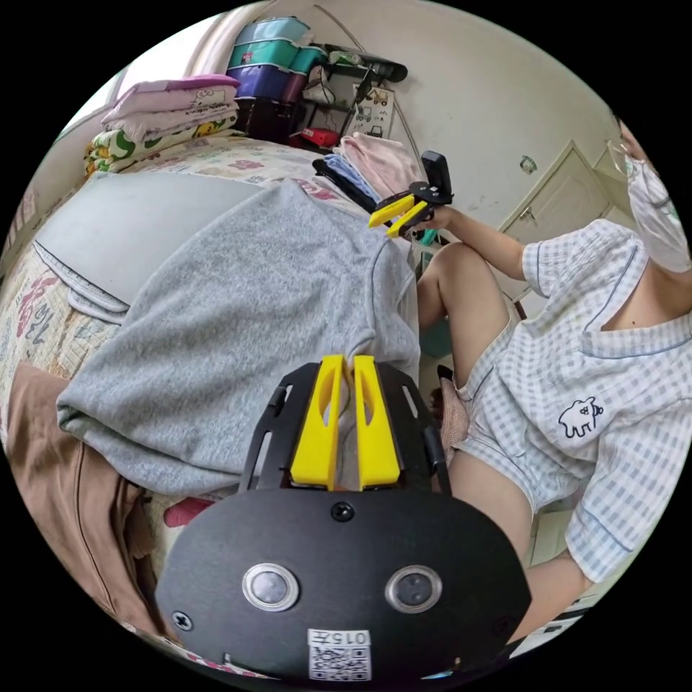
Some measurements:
What is the distance between the camera and pixel (467, 395)? Answer in a sentence.
=> The camera is separated from pixel (467, 395) by 578mm.
Of pixel (250, 406) and pixel (271, 205), which lies nearer to the camera? Answer in a sentence.
=> In the depth comparison of pixel (250, 406) and pixel (271, 205), the closer one is pixel (250, 406).
Estimate the camera's range to pixel (280, 352). Answer in a sentence.
=> The distance from the camera to pixel (280, 352) is 267mm.
Which is closer: pixel (383, 184), pixel (308, 300)? Answer in a sentence.
=> Between pixel (308, 300) and pixel (383, 184), the nearer to the camera turns out to be pixel (308, 300).
How far off is pixel (314, 313) from whoever took this picture? Answer in a sentence.
=> The image puts pixel (314, 313) at a depth of 319mm.
